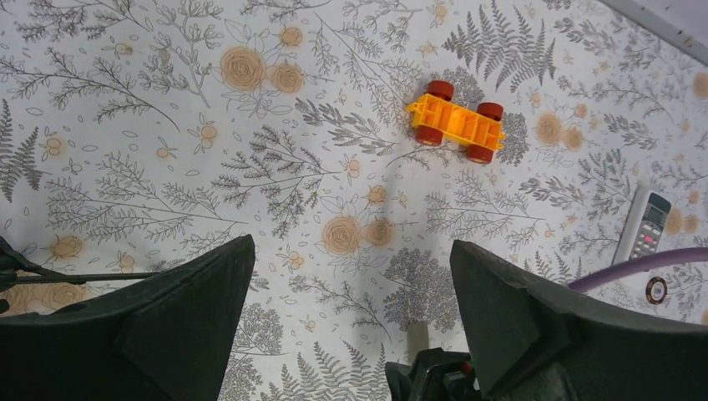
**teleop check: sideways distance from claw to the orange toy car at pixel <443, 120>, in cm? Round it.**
right: 9

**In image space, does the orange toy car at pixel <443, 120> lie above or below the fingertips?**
above

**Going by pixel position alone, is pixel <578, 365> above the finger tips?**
no

